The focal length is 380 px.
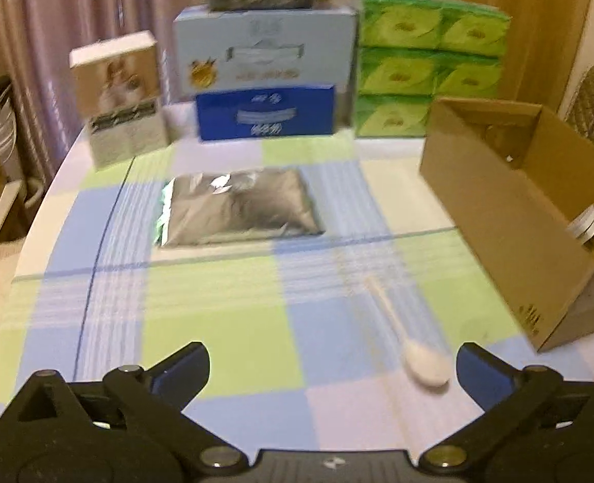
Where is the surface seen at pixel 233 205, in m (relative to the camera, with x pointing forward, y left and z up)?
(0.422, 0.071, 0.040)

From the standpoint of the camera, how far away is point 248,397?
30.1cm

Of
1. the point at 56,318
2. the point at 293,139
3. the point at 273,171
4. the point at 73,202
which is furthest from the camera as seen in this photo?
the point at 293,139

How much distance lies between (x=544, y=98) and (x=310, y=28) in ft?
2.564

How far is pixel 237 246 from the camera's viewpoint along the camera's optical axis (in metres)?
0.436

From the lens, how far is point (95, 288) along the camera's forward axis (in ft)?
1.259

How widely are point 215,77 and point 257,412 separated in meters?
0.465

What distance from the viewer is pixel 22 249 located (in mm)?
421

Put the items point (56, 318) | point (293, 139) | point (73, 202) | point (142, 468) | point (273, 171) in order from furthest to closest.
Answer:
point (293, 139)
point (73, 202)
point (273, 171)
point (56, 318)
point (142, 468)

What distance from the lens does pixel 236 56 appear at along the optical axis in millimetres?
518

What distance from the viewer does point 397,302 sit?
1.243ft

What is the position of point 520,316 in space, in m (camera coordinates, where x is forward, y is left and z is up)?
(0.344, -0.229, -0.077)

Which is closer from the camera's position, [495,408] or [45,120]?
[495,408]

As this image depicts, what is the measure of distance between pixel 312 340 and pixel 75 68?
475 mm

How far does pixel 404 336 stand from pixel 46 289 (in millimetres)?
400

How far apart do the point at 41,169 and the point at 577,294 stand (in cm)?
182.7

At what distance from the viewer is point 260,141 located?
0.612 metres

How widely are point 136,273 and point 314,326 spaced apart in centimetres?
20.6

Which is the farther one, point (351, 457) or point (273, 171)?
point (273, 171)

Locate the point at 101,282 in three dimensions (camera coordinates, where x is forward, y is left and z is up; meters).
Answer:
(0.391, 0.221, -0.044)

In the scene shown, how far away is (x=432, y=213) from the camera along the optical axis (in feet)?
1.594

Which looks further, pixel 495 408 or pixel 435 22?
pixel 435 22

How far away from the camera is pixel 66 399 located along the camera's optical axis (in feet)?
0.237
